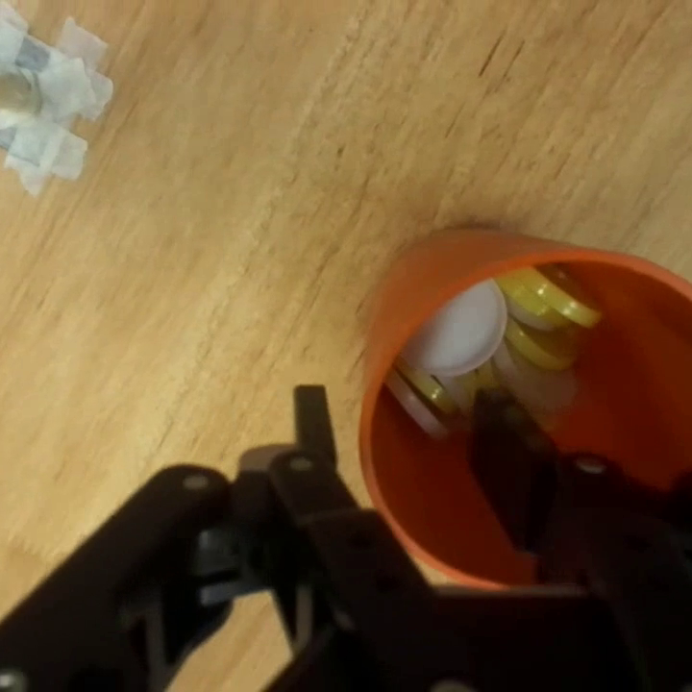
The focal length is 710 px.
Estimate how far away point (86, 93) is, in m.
0.20
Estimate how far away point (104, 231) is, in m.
0.21
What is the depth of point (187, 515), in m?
0.11
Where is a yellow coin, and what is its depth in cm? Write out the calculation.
Position in the image: (544, 347)
Edges: (507, 341), (578, 350)
Span in the image = sqrt((578 - 507)^2 + (350 - 341)^2) = 72 px
Real span ≈ 1.9 cm
Depth = focal length * real span / span in the image = 710 * 1.9 / 72 = 18.7 cm
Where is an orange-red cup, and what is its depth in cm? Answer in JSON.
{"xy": [655, 414], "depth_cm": 16.6}
